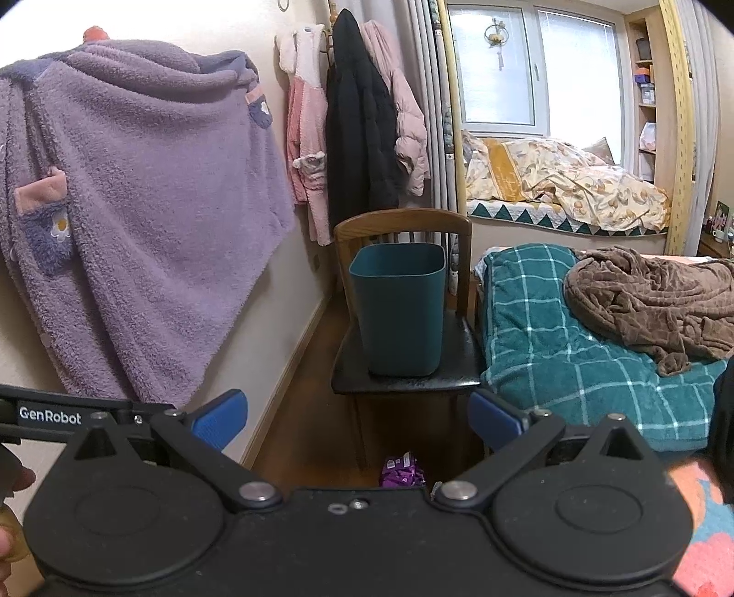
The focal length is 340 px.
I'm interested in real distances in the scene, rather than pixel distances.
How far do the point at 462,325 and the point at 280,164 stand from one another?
32.96 inches

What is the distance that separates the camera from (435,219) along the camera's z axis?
1053 millimetres

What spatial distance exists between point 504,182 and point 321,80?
127.1 cm

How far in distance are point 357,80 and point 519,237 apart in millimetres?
1351

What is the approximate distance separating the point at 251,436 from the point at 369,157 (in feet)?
4.063

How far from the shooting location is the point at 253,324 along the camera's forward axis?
1276 mm

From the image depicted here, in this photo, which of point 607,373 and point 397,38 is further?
point 397,38

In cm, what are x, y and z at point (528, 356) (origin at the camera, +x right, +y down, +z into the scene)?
(39.8, 10.7, 74.7)

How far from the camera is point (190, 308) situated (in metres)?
0.685

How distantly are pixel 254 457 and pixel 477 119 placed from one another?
2695mm

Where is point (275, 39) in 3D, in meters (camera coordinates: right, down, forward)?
(-0.433, -1.348, 1.242)

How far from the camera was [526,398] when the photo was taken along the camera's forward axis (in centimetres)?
65.4

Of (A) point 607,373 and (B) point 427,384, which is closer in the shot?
(A) point 607,373

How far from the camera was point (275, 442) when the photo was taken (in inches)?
51.30

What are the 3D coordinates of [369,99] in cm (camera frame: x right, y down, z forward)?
(2.6, -90.9, 125.8)

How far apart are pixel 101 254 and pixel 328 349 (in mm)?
1436

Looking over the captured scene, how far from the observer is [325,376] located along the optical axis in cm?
163.0

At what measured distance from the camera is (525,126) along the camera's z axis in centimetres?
218.8

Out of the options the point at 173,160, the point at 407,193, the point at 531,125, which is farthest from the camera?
the point at 531,125

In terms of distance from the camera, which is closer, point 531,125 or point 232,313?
point 232,313

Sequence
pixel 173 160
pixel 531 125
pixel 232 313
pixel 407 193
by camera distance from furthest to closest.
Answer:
pixel 531 125, pixel 407 193, pixel 232 313, pixel 173 160

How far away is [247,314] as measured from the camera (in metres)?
1.223

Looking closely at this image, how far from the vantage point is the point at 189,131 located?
0.653 m
